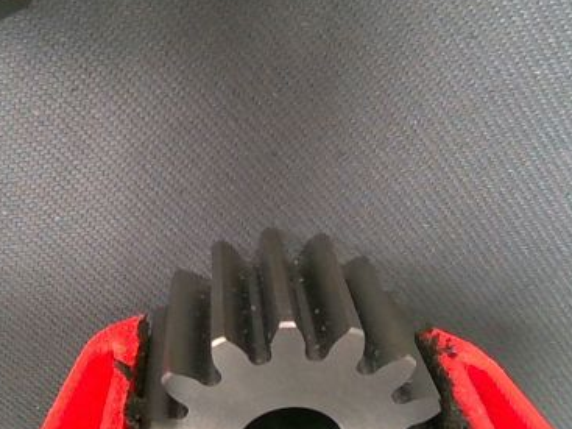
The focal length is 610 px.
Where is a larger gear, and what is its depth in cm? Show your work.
Location: (292, 390)
Edge pixels: (148, 383), (437, 394)
Span in the image = sqrt((437 - 148)**2 + (394 - 383)**2) = 289 px
True span ~ 3.8 cm
Depth = focal length * true span / span in the image = 610 * 3.8 / 289 = 8.0 cm
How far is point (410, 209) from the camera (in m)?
0.098
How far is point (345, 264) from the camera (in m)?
0.101
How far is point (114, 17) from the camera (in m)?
0.083
